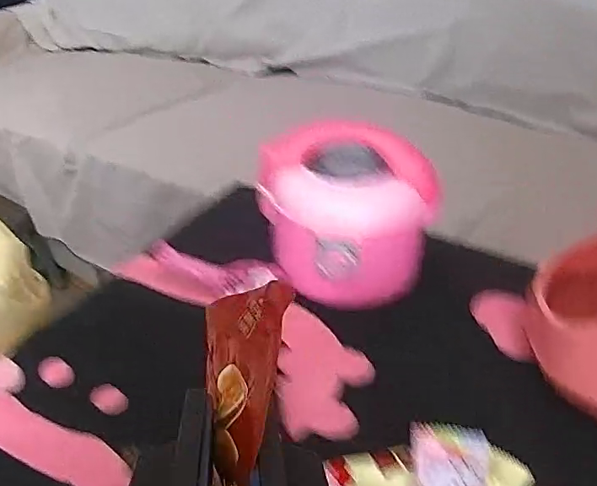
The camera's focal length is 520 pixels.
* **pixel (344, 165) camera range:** 35.5 centimeters.
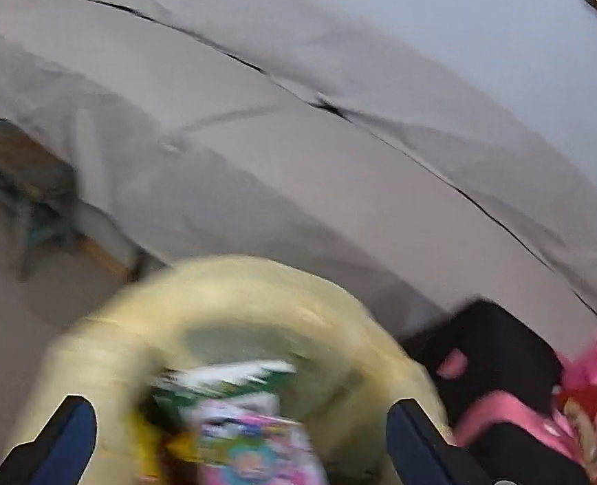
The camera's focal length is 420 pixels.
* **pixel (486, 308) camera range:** 44.3 centimeters.
